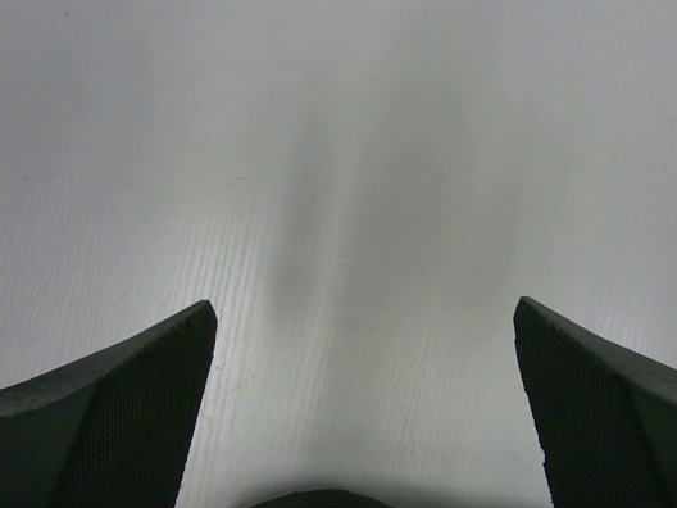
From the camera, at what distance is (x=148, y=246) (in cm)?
30.6

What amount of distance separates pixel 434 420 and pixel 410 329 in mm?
61

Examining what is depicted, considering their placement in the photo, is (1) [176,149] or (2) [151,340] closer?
(2) [151,340]

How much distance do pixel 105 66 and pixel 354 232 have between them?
179 mm

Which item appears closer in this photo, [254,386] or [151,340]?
[151,340]

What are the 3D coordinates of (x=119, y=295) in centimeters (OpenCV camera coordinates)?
(-13.0, 2.5, 30.5)

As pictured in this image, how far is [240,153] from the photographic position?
0.310 meters

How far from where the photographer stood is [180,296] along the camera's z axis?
30.8cm

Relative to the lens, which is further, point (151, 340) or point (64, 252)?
point (64, 252)

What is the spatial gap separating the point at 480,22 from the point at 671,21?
5.48 inches

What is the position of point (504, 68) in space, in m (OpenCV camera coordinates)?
(0.109, -0.122, 0.322)

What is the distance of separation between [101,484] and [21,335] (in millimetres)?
256

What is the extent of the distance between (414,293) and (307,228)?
7.9 centimetres

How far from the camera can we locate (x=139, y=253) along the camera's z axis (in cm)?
30.6

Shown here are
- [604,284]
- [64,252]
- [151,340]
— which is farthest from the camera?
[604,284]

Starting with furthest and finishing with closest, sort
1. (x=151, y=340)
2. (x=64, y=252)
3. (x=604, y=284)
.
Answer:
(x=604, y=284)
(x=64, y=252)
(x=151, y=340)

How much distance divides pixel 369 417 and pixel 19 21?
0.317 meters

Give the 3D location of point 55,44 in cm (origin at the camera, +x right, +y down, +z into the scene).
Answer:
(-16.7, -12.4, 30.1)

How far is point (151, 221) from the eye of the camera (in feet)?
1.006

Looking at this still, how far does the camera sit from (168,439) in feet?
0.382

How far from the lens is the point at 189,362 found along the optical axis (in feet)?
0.426

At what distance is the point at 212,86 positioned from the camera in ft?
1.011

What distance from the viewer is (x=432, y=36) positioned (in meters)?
0.318
